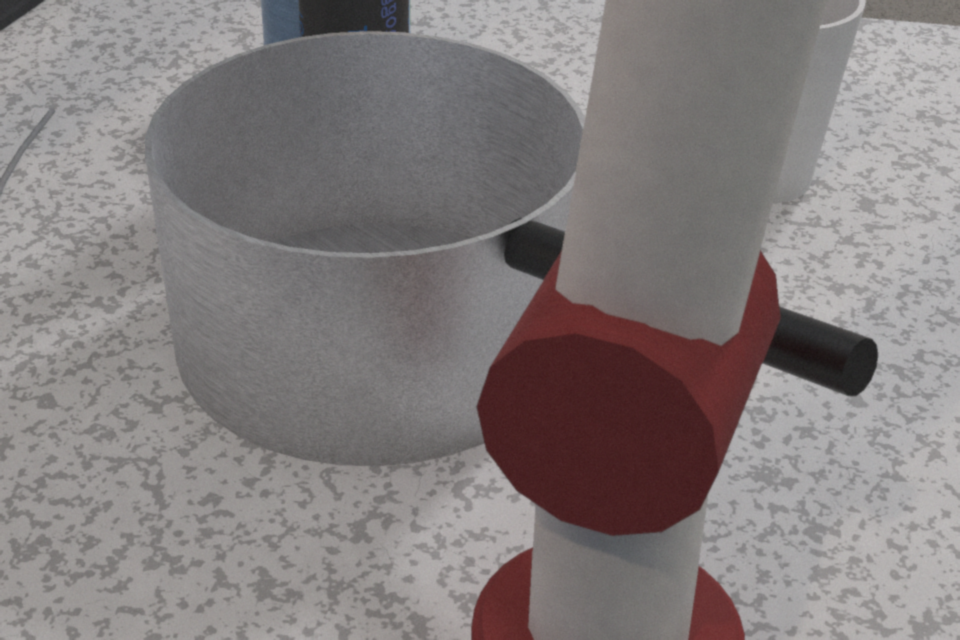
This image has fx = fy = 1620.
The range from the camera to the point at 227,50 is 103.7 cm.
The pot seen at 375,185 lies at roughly 85.8 cm from the camera.
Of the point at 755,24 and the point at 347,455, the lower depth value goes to the point at 755,24.
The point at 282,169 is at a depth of 83.6 cm.
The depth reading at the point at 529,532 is 69.0 cm.
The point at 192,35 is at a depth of 105.3 cm.
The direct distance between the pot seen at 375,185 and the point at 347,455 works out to 19.2 cm.
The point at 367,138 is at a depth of 84.1 cm.
